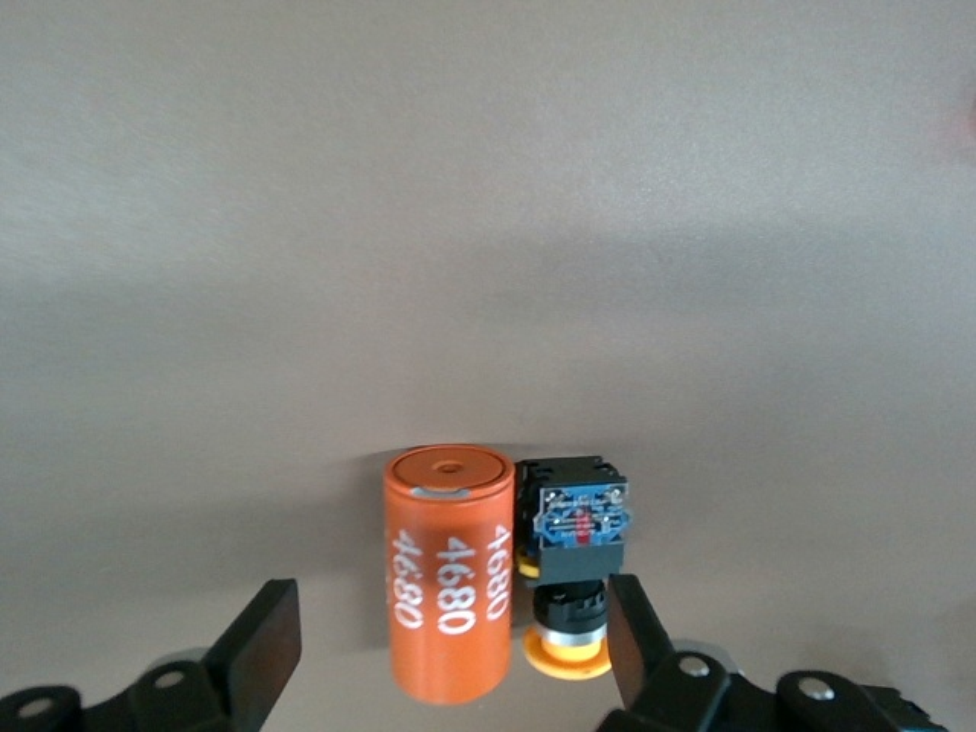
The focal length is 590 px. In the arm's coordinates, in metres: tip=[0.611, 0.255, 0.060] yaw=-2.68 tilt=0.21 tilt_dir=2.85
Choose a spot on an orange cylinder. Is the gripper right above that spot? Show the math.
Orange cylinder: pixel (449, 491)
Going straight down, the gripper lands at: (447, 544)
Offset right in the picture: about 0.002 m
Offset up in the picture: about 0.016 m
Picture right, in the arm's axes = (cos(yaw), sin(yaw)) = (cos(-2.68), sin(-2.68)) = (-0.895, -0.445)
Picture up, in the arm's axes = (-sin(yaw), cos(yaw)) = (0.445, -0.895)
Move = offset right * picture right + offset up * picture up = 0.002 * (-0.895, -0.445) + 0.016 * (0.445, -0.895) = (0.005, -0.015) m
Target = tip + move = (0.611, 0.255) + (0.005, -0.015) = (0.616, 0.240) m
Length of the move = sqrt(0.005^2 + (-0.015)^2) = 0.016 m
Lined up (within 0.02 m)? 0.016 < 0.02, so yes
